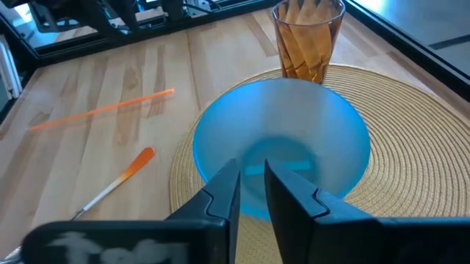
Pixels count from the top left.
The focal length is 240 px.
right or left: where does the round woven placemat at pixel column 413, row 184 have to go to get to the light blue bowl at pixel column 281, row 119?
left
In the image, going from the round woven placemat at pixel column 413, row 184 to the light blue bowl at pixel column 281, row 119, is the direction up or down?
up
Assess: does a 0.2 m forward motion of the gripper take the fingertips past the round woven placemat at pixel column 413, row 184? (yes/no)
Yes
